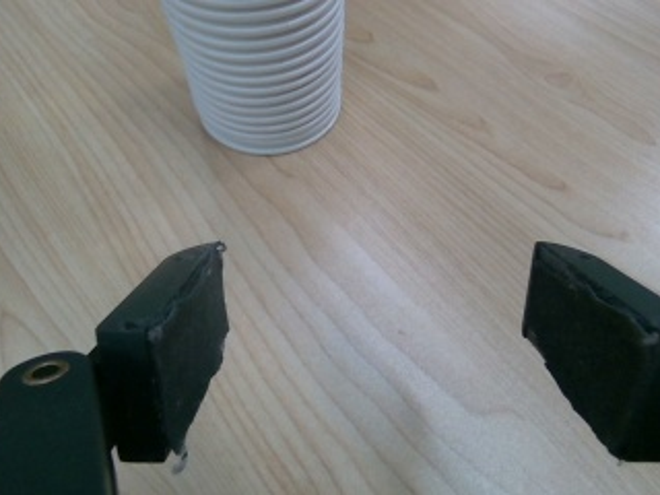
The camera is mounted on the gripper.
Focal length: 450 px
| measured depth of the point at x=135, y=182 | 20.9 centimeters. |
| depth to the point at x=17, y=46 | 25.3 centimeters. |
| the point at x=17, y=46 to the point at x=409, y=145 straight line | 22.6 centimeters. |
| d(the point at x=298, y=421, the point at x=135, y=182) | 13.1 centimeters. |
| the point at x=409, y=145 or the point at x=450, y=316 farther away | The point at x=409, y=145. |
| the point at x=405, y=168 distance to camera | 21.2 centimeters. |
